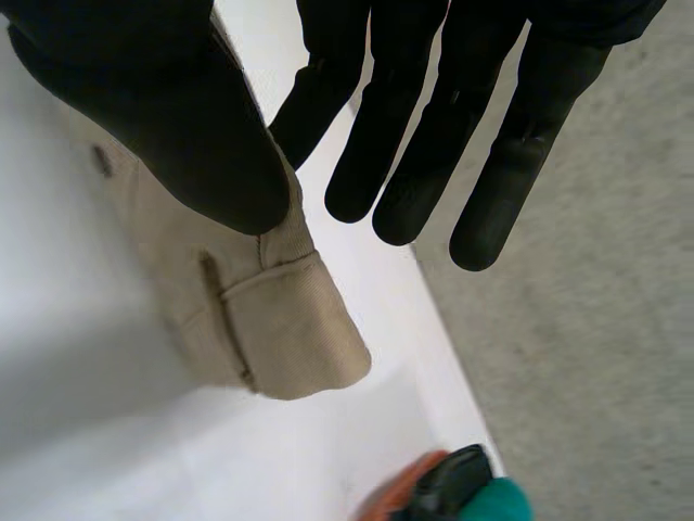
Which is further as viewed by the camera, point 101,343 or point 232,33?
point 232,33

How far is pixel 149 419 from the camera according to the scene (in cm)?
30.5

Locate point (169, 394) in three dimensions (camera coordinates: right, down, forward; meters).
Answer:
(-0.132, 0.105, 0.323)

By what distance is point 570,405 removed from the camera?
0.666m

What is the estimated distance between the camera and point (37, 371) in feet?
0.875

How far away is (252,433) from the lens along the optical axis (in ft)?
1.198

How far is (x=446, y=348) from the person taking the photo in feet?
2.425

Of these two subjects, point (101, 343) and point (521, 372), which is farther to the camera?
point (521, 372)

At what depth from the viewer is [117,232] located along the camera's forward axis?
34.6cm

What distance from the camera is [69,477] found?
0.844 feet

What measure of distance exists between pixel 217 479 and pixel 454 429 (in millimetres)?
426

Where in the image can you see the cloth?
(272, 327)

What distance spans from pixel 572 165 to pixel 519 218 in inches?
4.21

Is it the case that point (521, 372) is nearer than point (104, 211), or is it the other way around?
point (104, 211)

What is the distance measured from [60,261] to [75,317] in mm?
43

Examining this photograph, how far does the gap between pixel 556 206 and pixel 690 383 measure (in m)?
0.301

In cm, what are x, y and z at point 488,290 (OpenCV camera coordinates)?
(24.5, 5.6, 72.0)

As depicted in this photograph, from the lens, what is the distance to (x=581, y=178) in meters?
0.629
